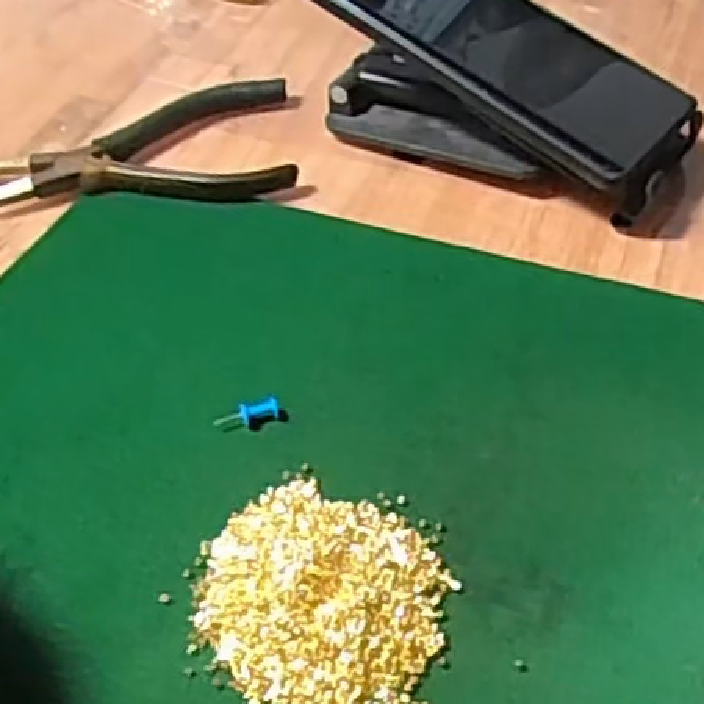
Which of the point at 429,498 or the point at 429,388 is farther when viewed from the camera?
the point at 429,388

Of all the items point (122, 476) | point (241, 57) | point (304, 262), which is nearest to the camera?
point (122, 476)

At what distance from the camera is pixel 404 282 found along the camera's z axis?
399 mm

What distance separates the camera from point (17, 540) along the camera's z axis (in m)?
0.317

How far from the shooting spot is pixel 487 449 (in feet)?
1.110

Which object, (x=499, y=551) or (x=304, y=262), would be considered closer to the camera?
(x=499, y=551)

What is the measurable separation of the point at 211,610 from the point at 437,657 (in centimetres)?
6.7

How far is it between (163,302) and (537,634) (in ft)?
0.636

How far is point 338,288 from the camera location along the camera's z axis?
399 mm

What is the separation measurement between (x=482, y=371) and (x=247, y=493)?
0.321 feet

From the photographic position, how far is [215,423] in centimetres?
34.8

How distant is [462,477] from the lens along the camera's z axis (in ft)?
1.083

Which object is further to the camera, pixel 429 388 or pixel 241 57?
pixel 241 57

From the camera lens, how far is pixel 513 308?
1.270 ft

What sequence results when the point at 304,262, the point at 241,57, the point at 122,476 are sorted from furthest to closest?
1. the point at 241,57
2. the point at 304,262
3. the point at 122,476

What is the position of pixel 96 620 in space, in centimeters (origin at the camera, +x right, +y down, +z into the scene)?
(-7.6, 8.0, 29.6)

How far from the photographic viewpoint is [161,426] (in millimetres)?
350

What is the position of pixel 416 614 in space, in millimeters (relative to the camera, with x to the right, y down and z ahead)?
(19, 76, 290)

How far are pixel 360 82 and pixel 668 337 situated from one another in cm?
18.3

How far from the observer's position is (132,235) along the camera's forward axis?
1.389 feet

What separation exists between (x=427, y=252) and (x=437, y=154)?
5.3 centimetres

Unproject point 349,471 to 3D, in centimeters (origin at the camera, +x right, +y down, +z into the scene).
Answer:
(-0.1, 3.9, 33.0)

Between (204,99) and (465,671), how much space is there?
29.9 centimetres
